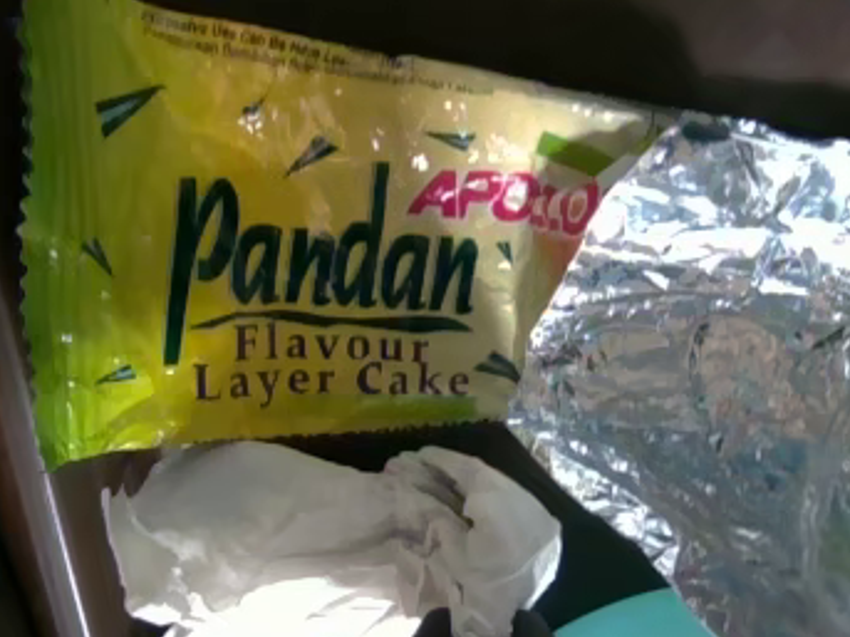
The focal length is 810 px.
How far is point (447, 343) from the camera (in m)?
0.12
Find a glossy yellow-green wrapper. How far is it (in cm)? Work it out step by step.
Position in the image: (311, 204)
Edge pixels: (260, 434), (344, 49)
Size in the image = sqrt((344 - 260)^2 + (434 - 49)^2) = 394 px
Real size: about 5.3 cm
Depth = focal length * real size / size in the image = 810 * 5.3 / 394 = 10.9 cm
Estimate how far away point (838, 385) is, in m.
0.12
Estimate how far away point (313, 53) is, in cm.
9.8
